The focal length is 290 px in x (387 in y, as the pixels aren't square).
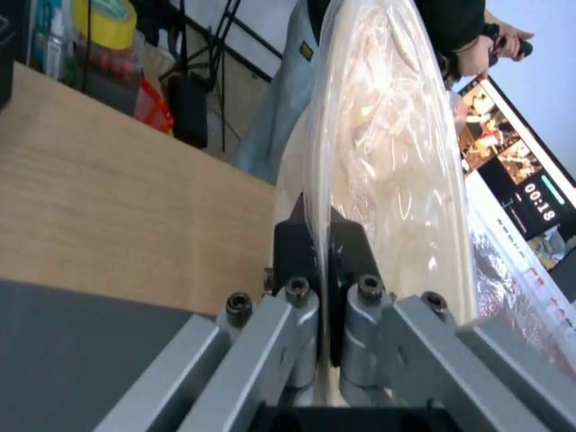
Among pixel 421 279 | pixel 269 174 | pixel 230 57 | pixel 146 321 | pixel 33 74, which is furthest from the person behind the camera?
pixel 230 57

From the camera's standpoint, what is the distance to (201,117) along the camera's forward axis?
186.2 centimetres

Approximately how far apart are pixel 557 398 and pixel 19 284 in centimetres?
44.1

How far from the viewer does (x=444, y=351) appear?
0.226 feet

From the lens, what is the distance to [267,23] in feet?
8.26

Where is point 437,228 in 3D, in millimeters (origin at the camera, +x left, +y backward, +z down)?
(-92, -177, 5)

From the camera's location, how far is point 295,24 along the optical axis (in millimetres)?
1043

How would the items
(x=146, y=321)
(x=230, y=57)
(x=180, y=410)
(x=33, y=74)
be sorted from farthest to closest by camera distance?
(x=230, y=57)
(x=33, y=74)
(x=146, y=321)
(x=180, y=410)

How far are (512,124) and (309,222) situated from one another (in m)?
1.48

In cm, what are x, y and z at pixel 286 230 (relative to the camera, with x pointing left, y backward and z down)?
(0.0, -12.3, 0.4)

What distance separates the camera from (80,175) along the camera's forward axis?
16.63 inches

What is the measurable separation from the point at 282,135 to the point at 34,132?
812 millimetres

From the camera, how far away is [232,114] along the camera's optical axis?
7.466 ft

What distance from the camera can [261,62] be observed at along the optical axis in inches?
108.38

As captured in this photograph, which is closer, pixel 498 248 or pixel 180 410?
pixel 180 410

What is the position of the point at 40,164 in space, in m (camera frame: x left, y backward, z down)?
(0.338, -0.396, -0.055)

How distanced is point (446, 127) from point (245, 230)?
0.44 metres

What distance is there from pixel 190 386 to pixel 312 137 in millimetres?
84

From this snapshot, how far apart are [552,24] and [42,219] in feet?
11.73

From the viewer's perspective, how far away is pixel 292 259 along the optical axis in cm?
11.0

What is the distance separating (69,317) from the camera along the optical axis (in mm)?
334

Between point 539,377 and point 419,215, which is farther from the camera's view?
point 419,215

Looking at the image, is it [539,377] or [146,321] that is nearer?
[539,377]
